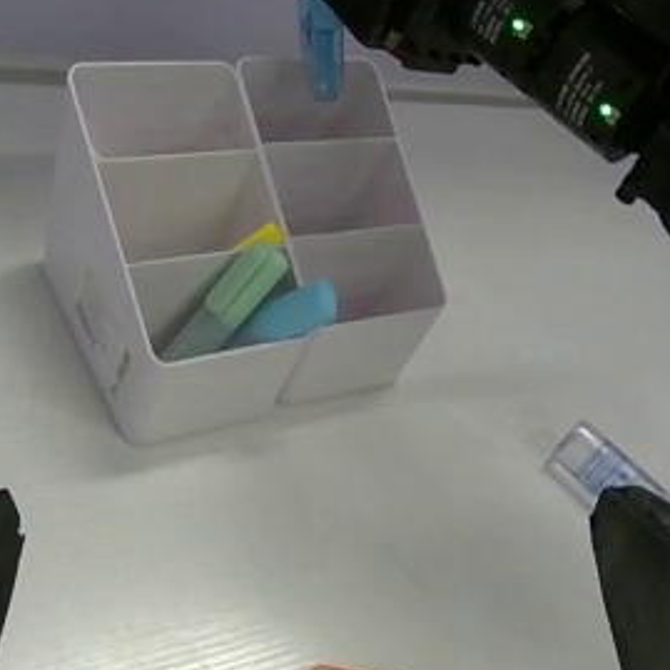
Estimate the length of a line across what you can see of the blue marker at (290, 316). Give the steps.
True span ≈ 6.3 cm
Opposite edges: (229, 346), (335, 296)
Span in the image = √((335 − 229)² + (346 − 296)²) = 117 px
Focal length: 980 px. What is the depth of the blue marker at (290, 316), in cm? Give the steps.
Depth = focal length × true span ÷ span in the image = 980 × 6.3 ÷ 117 = 52.8 cm
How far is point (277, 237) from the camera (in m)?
0.52
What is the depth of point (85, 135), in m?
0.47
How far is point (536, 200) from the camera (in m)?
0.80
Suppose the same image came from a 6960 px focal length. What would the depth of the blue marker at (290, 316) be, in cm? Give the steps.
Depth = focal length × true span ÷ span in the image = 6960 × 6.3 ÷ 117 = 374.8 cm
